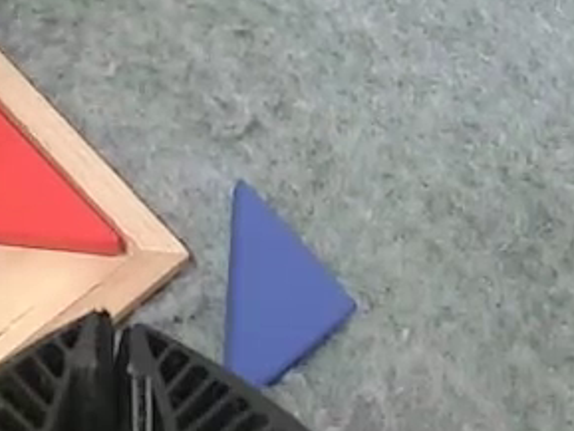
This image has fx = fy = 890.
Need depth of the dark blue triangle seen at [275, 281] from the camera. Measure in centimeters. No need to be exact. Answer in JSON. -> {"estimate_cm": 24}
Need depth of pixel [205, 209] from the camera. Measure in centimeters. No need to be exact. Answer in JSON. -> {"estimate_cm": 25}
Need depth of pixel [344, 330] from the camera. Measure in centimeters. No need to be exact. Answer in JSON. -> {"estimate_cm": 25}
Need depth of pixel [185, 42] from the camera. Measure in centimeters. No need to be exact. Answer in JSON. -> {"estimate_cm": 28}
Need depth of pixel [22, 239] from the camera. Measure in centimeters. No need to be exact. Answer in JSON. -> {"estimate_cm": 23}
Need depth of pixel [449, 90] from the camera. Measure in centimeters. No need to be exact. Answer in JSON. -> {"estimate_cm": 31}
